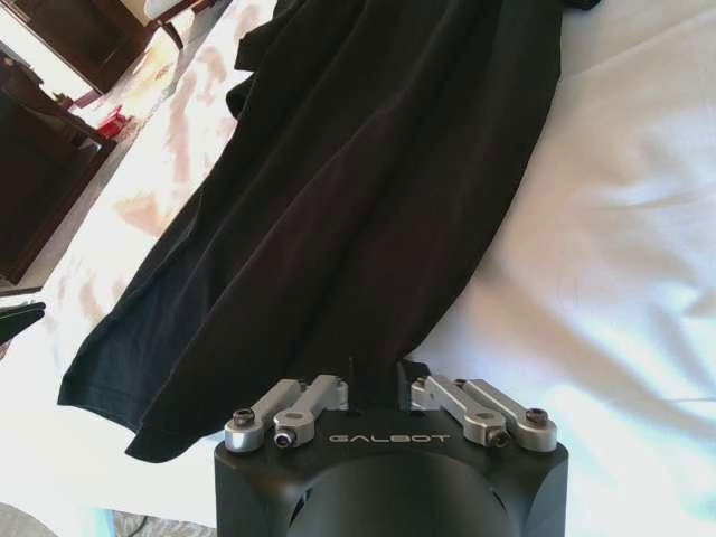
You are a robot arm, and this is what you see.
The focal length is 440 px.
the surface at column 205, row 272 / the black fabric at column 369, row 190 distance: 0.144 m.
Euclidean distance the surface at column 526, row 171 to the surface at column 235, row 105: 0.327 m.
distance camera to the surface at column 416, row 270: 0.246 m.
